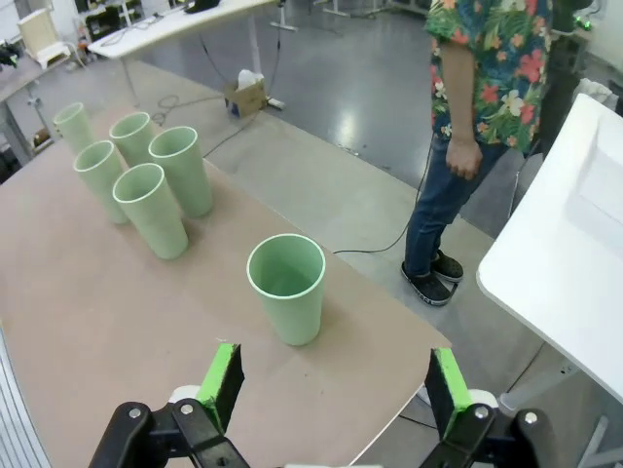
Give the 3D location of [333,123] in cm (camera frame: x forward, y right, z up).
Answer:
(231.6, 19.4, 82.8)

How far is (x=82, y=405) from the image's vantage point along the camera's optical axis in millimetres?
474

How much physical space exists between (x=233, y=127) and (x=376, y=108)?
1025 mm

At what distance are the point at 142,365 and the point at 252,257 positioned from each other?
11.22 inches

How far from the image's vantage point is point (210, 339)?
51.4 centimetres

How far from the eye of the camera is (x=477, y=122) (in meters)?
0.752

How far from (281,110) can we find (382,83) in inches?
32.84

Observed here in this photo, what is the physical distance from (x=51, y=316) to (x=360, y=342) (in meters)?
0.626

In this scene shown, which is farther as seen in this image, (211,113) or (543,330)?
(211,113)

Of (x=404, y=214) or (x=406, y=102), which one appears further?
(x=406, y=102)

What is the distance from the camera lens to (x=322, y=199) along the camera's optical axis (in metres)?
1.869

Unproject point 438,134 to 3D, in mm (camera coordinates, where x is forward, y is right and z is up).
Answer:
(854, 349, 290)

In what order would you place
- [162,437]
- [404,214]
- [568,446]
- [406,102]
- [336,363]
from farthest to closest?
[406,102], [404,214], [568,446], [336,363], [162,437]

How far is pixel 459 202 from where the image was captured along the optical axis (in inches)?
40.27

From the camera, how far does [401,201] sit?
1774 millimetres

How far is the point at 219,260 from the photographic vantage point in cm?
60.4

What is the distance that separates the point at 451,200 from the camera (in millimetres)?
1011

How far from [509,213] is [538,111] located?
41.93 inches

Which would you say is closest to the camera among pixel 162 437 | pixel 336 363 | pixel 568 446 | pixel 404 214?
pixel 162 437

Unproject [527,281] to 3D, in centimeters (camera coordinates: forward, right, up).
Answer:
(52.6, 38.2, -6.2)

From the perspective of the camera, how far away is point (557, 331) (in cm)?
46.4

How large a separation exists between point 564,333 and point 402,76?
2681 mm

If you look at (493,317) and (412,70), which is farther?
(412,70)
